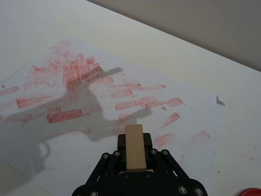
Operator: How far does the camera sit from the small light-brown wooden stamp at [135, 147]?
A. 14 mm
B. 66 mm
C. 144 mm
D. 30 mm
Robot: C.
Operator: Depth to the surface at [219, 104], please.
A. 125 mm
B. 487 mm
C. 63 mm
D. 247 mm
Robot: D.
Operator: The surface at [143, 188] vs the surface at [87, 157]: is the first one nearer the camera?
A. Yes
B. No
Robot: A.
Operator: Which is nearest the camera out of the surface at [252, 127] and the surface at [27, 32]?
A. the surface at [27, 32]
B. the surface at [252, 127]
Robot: B.
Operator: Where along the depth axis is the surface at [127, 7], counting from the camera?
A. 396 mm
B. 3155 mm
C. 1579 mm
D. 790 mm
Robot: A.
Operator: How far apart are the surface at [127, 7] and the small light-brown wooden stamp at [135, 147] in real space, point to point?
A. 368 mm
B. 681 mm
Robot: A.
